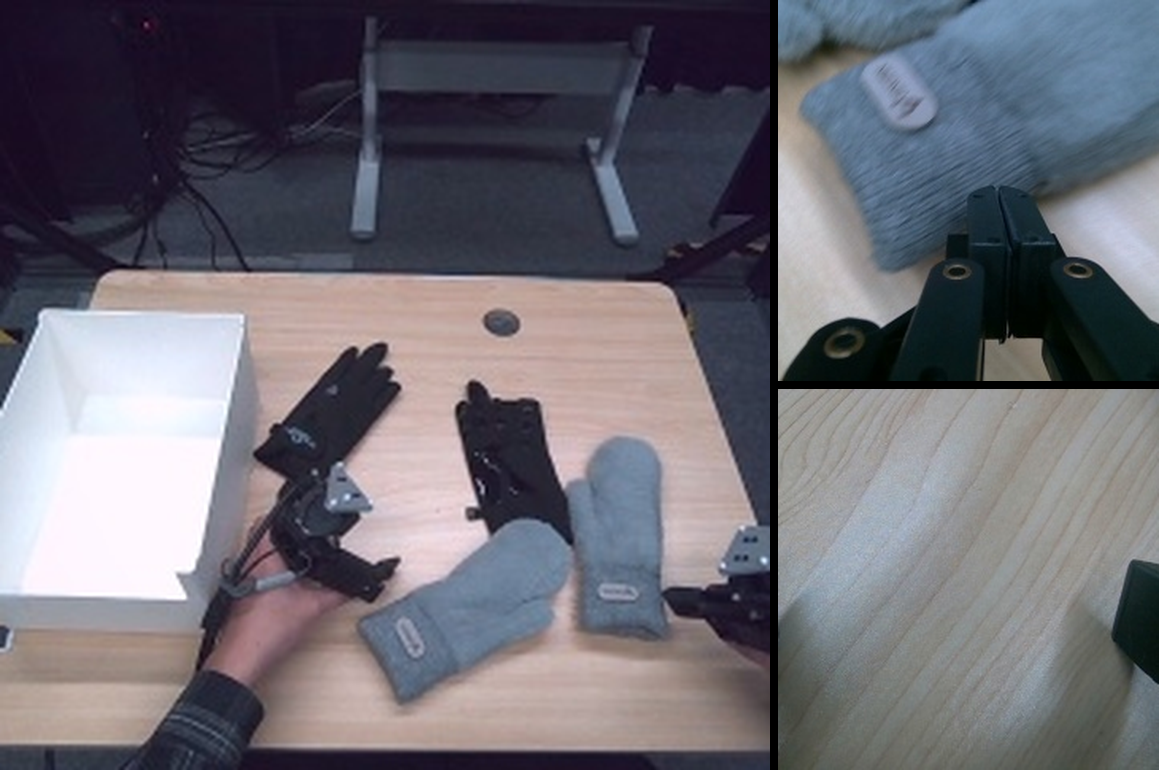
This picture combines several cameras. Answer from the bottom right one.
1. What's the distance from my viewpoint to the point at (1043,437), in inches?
Close to 5.0 inches.
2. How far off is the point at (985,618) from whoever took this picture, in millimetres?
It's roughly 99 millimetres from the lens.
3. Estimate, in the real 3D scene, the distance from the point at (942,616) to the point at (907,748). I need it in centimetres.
Straight line: 3.5 centimetres.
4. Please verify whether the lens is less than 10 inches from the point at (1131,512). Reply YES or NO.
YES
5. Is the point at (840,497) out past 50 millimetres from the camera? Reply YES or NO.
YES
